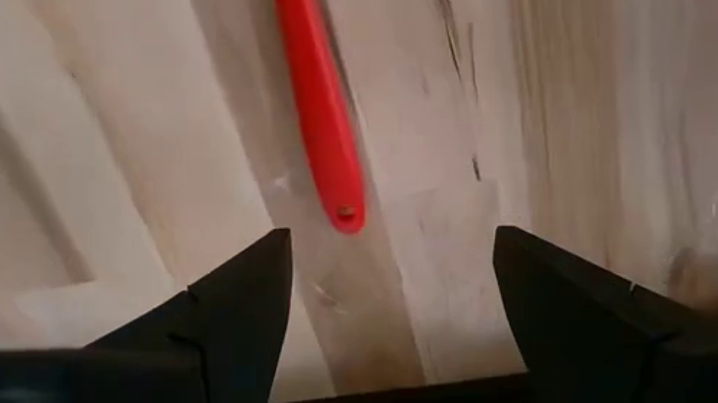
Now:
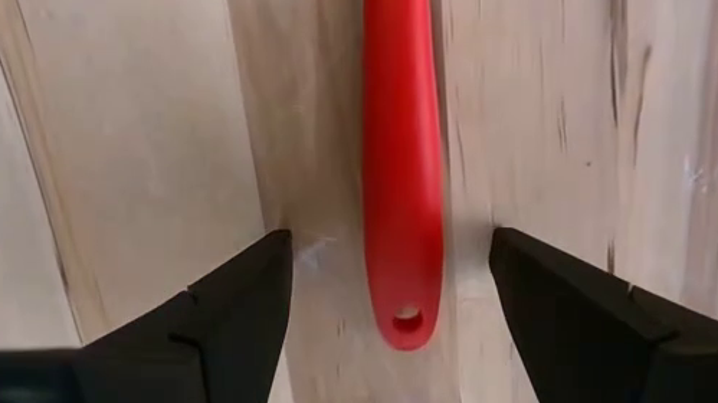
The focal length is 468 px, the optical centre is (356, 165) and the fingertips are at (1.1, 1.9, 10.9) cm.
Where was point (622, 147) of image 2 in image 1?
[467, 91]
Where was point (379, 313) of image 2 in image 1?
[329, 214]
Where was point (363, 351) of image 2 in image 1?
[327, 238]
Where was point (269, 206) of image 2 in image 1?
[251, 156]
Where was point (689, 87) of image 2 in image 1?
[503, 44]
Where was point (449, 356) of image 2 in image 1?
[381, 232]
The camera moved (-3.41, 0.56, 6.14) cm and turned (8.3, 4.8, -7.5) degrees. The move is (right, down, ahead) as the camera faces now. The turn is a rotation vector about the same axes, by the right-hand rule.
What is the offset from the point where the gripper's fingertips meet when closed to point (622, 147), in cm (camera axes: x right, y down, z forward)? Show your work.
Match in image 1: (467, 91)
Lens distortion: small
Without the rotation = (467, 91) rotated by (-8.3, -4.8, 7.5) degrees = (430, 172)
Shift in x = 430 - 622 = -192 px
Pixels from centre = 430 - 356 = 74 px
Depth = (focal length · move right - pixels from centre · move ahead) / shift = (468 · (-3.41) - 74 · 6.14) / (-192) = (-1595.88 - 454.36) / (-192) = -2050.24 / (-192) = 10.7 cm
Right of the camera = (x - centre x) · depth / focal length = (622 - 356) · 10.7 / 468 = 6.1 cm
Down from the camera = (y - centre y) · depth / focal length = (147 - 165) · 10.7 / 468 = -0.4 cm
Offset = (right, down, depth) - fingertips = (6.1, -0.4, 10.7) - (1.1, 1.9, 10.9) = (5.0, -2.3, -0.2) cm
Is that point where the fingertips would close? no
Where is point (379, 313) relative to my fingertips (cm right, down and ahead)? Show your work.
Match in image 1: (329, 214)
Lens distortion: small
Without the rotation = (329, 214) rotated by (-8.3, -4.8, 7.5) degrees = (277, 278)
Shift in x = 277 - 379 = -102 px
Pixels from centre = 277 - 356 = -79 px
Depth = (focal length · move right - pixels from centre · move ahead) / shift = (468 · (-3.41) - (-79) · 6.14) / (-102) = (-1595.88 - (-485.06)) / (-102) = -1110.82 / (-102) = 10.9 cm
Right of the camera = (x - centre x) · depth / focal length = (379 - 356) · 10.9 / 468 = 0.5 cm
Down from the camera = (y - centre y) · depth / focal length = (313 - 165) · 10.9 / 468 = 3.4 cm
Offset = (right, down, depth) - fingertips = (0.5, 3.4, 10.9) - (1.1, 1.9, 10.9) = (-0.6, 1.5, 0.0) cm
Is that point where the fingertips would close? maybe
